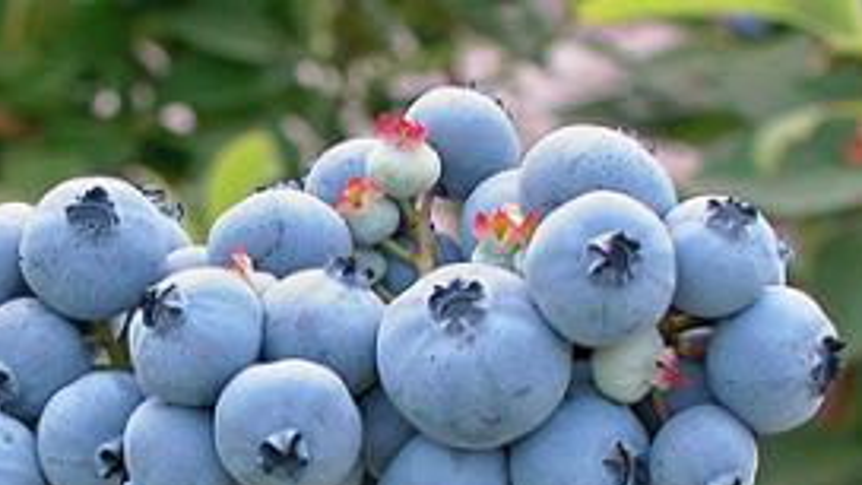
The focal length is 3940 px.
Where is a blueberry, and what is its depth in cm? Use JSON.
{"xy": [470, 356], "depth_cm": 34.4}
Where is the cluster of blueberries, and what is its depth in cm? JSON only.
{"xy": [312, 394], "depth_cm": 35.0}
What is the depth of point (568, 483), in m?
0.353
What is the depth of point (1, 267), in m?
0.380
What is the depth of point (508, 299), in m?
0.352
